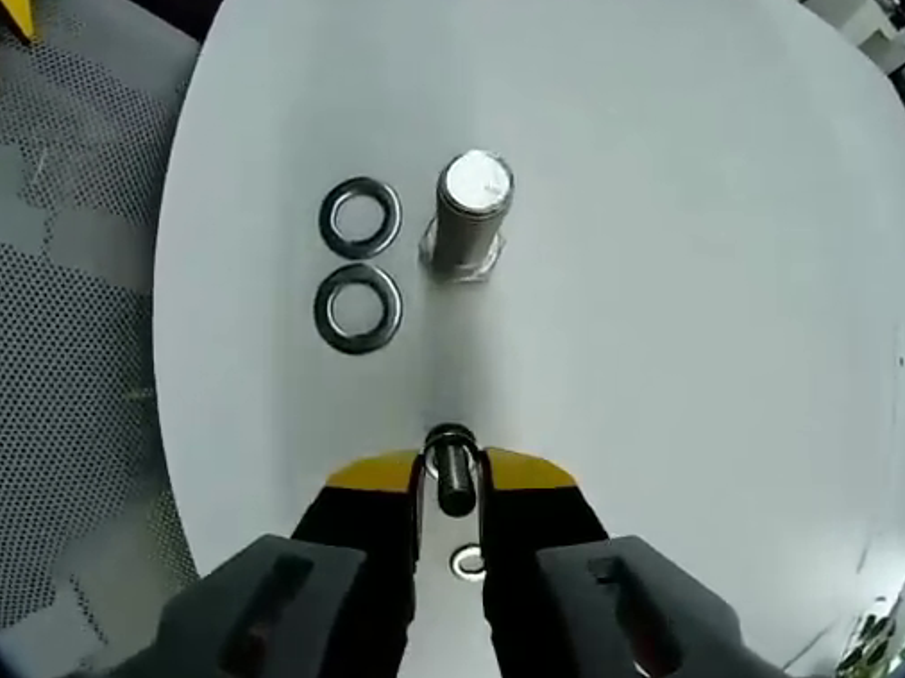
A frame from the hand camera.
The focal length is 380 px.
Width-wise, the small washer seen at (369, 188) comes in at 0.036 meters.
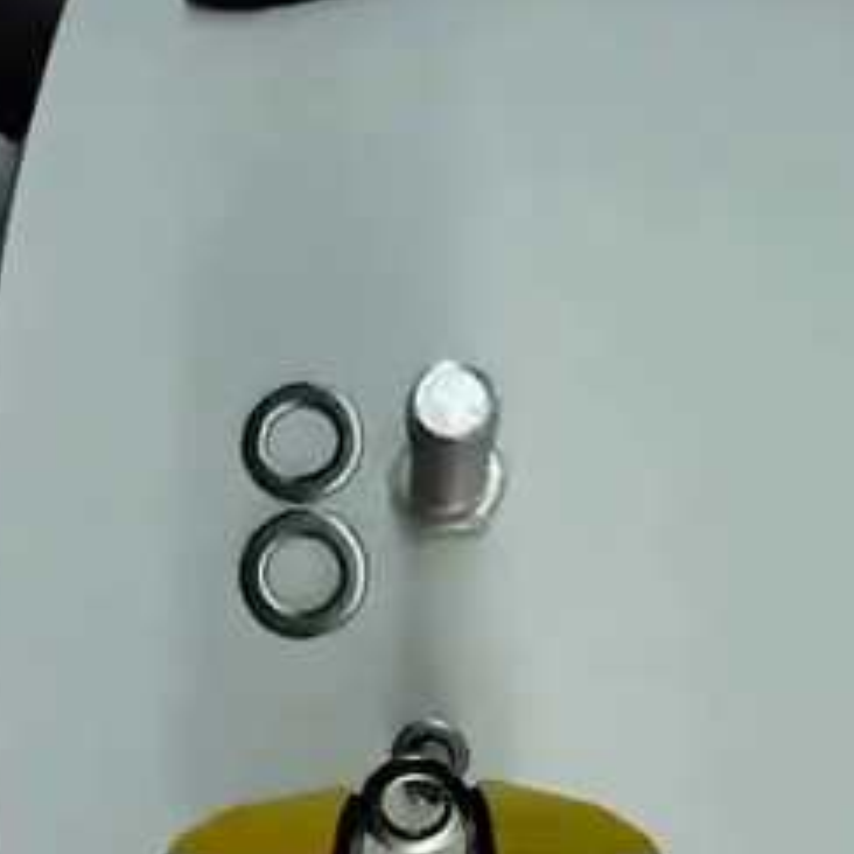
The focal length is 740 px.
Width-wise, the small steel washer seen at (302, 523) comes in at 0.036 meters.
